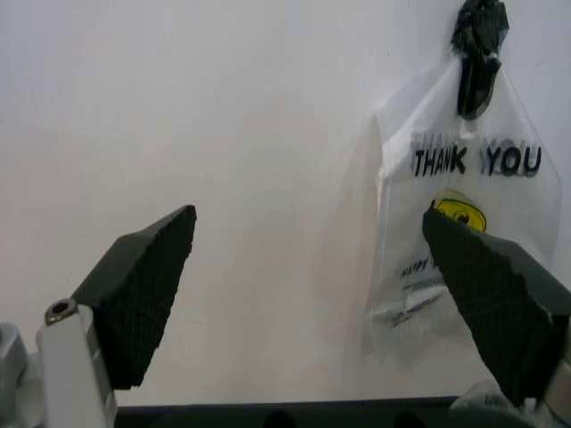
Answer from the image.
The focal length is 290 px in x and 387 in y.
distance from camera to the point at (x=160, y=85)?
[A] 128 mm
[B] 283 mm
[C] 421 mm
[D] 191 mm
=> C
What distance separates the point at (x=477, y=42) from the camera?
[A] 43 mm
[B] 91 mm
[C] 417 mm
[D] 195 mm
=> C
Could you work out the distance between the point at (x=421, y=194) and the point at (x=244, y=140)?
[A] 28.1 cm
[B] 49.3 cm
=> A
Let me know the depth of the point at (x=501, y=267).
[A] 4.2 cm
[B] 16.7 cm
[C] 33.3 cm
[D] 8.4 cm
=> D
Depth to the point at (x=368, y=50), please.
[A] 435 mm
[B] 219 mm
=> A
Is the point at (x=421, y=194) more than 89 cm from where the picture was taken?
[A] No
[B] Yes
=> A
